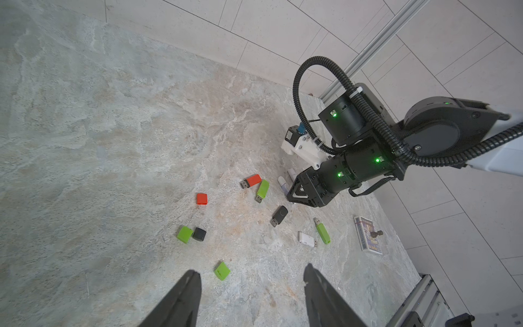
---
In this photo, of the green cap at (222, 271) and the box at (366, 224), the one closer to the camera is the green cap.
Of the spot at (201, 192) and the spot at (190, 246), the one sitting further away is the spot at (201, 192).
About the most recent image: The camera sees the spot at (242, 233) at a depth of 12 inches.
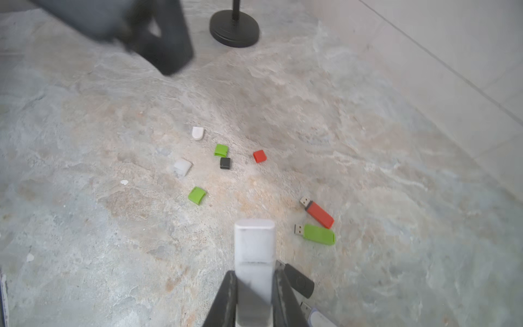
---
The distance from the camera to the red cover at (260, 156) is 12 inches.
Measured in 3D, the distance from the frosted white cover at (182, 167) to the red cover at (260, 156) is 5 inches.
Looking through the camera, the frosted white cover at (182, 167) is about 10 inches away.
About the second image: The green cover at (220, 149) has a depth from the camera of 11 inches.
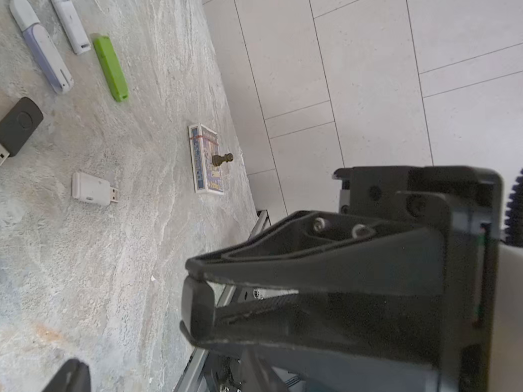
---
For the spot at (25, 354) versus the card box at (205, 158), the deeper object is the card box at (205, 158).
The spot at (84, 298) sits 9 inches from the camera.
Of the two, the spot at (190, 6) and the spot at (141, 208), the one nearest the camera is the spot at (141, 208).
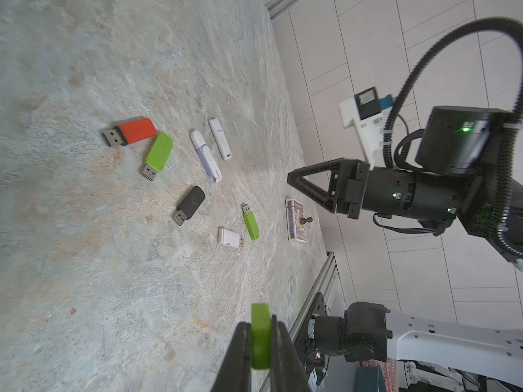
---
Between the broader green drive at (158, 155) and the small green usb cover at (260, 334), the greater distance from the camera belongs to the broader green drive.
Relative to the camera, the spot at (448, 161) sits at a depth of 10 inches.
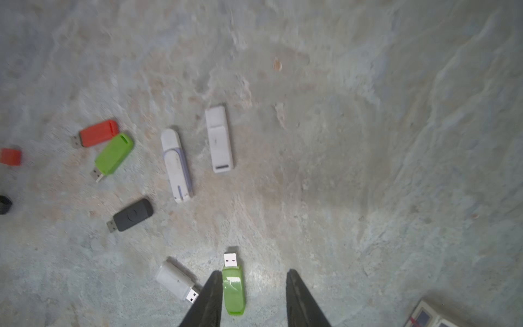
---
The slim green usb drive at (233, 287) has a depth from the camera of 7 inches.
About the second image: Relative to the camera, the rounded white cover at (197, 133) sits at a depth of 12 inches.
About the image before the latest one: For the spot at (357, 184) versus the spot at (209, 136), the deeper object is the spot at (209, 136).
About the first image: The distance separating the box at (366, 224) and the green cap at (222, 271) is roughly 17 inches.
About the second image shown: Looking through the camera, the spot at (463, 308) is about 10 inches away.
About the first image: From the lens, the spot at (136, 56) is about 14 inches away.
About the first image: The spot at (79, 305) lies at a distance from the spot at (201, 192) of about 7 inches.
